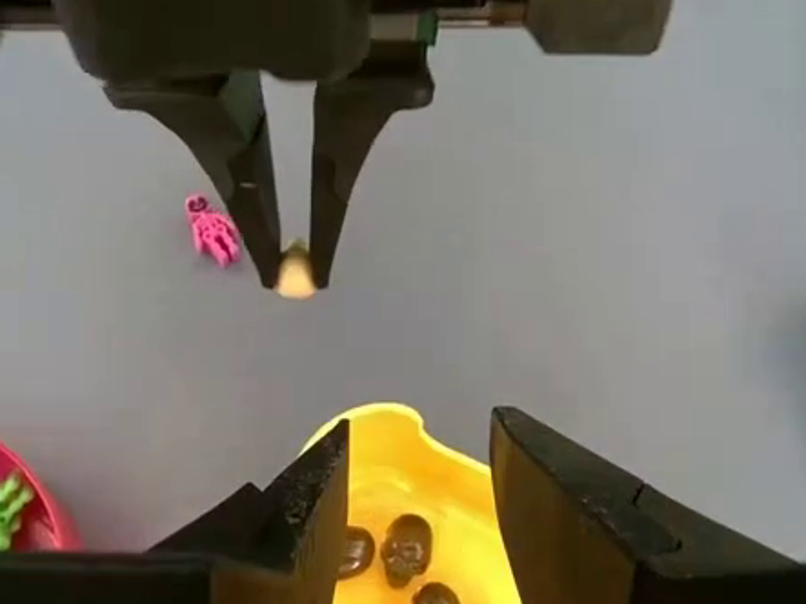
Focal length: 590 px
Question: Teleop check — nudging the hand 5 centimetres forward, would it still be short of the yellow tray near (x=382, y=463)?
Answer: yes

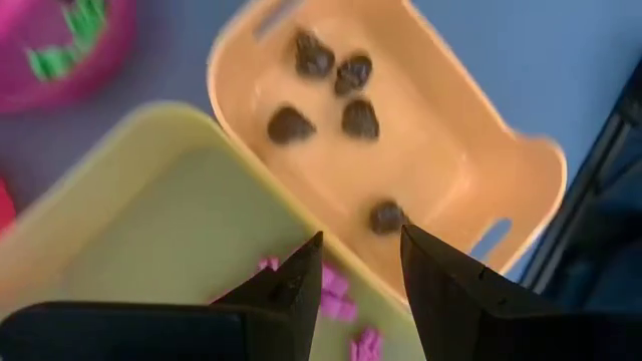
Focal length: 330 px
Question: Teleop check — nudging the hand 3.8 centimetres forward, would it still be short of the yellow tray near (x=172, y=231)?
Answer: yes

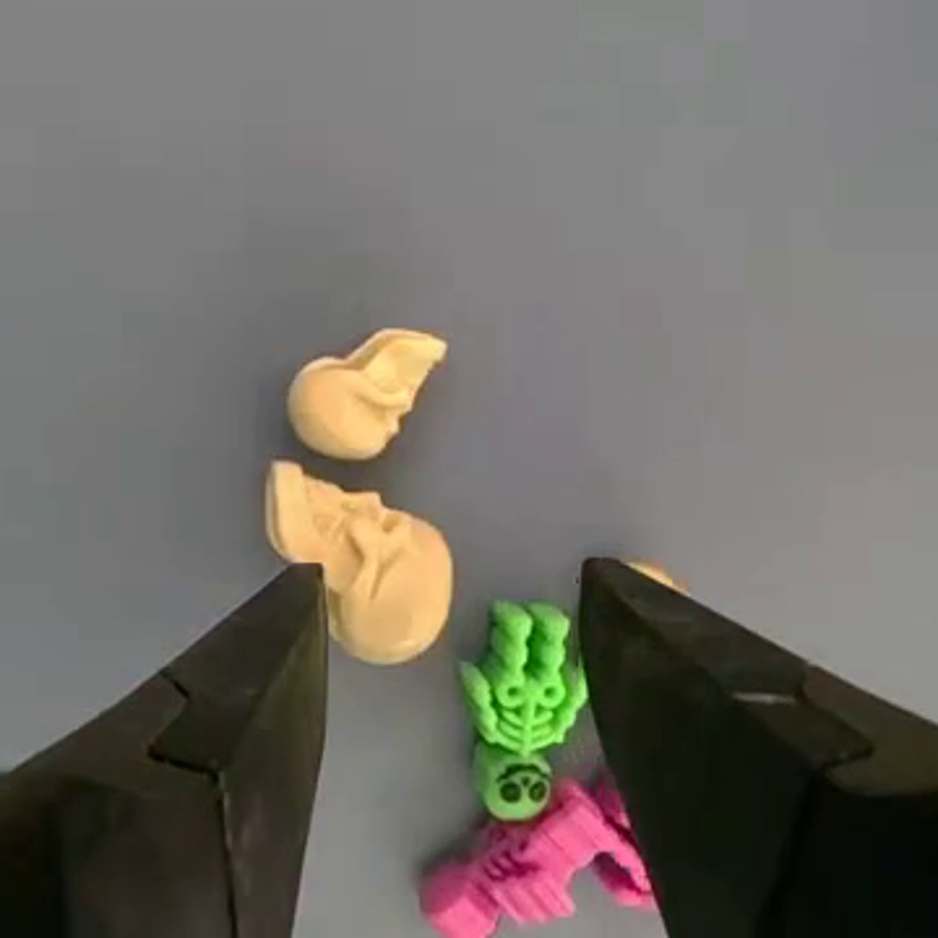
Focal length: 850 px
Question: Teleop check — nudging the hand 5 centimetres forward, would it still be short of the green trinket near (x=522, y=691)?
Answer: no

